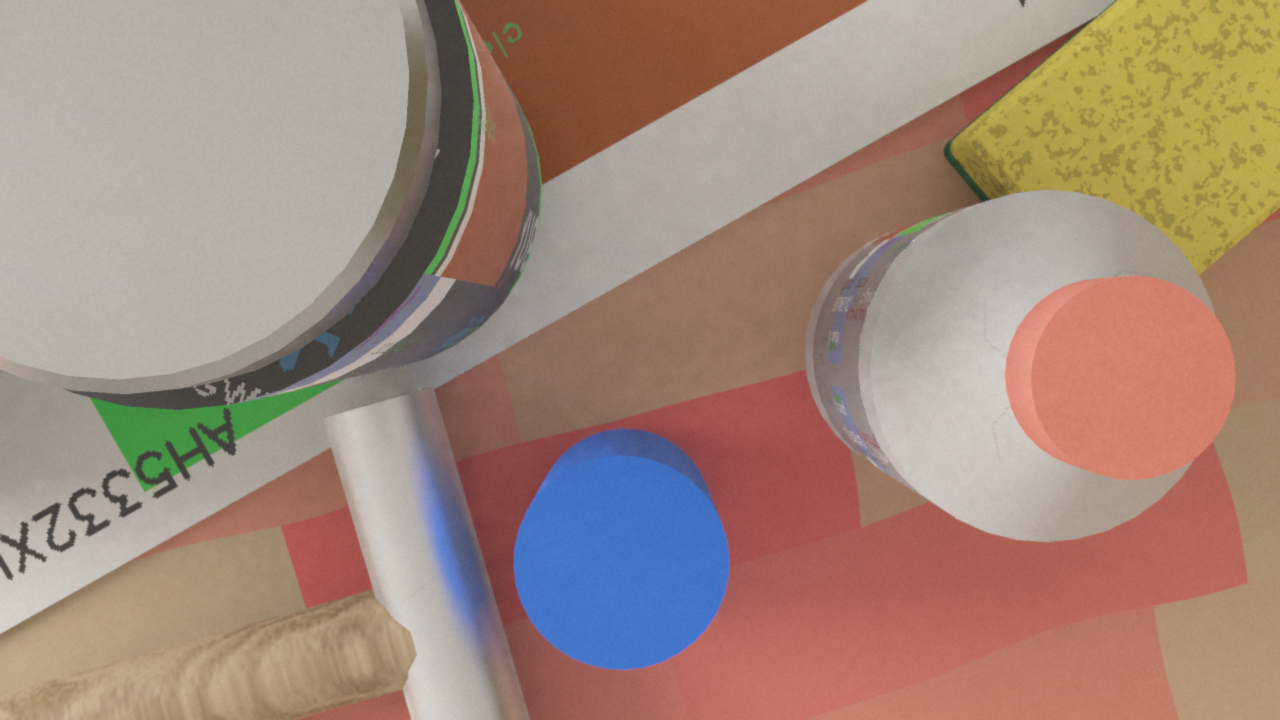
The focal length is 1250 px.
Guess how far the point at 337,253 is from the lens. I need it in cm. about 15.7 cm
Measure how far the point at 810,628 and the bottle @ 1024,363 are from each other. I need it in cm. about 14.3 cm
Please tell me the depth of the bottle @ 1024,363 as seen from the camera. I need it in cm. about 18.6 cm
Say which is nearer to the lens: the cylinder @ 622,552 or the point at 810,628. the cylinder @ 622,552
From where the camera stands, is the point at 1056,253 or the point at 162,16 closer? the point at 162,16
Report the depth value at the point at 850,67. I need it in cm. about 30.5 cm
What's the camera's distance to the point at 1008,544, in cm? about 31.2 cm
